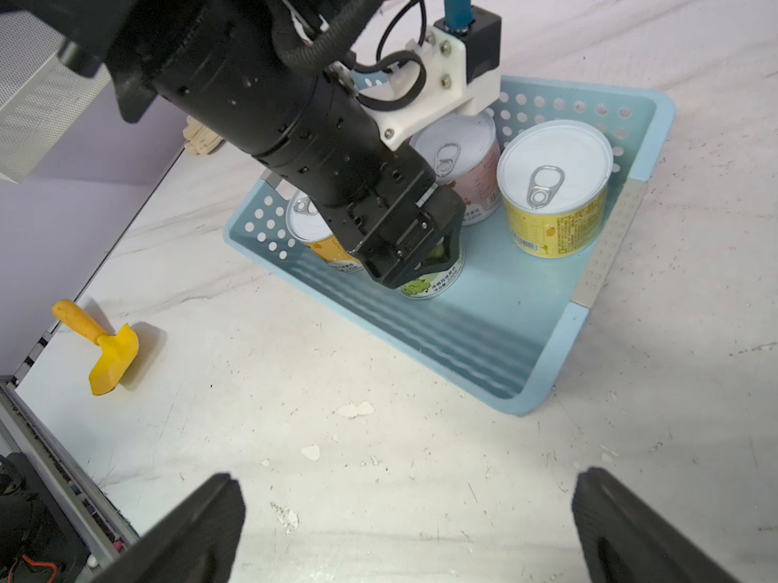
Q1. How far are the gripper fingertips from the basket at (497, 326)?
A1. About 202mm

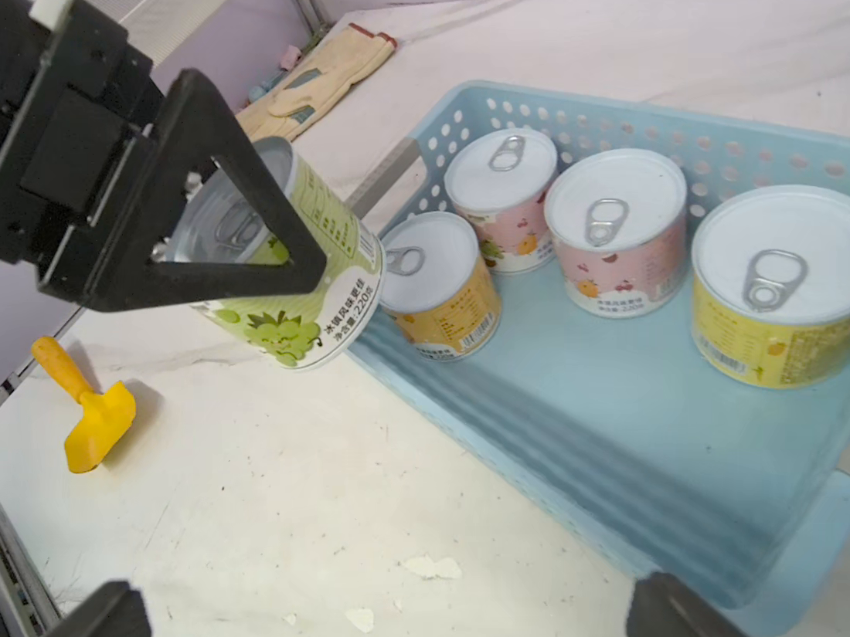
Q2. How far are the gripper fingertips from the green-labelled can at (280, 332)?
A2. About 130mm

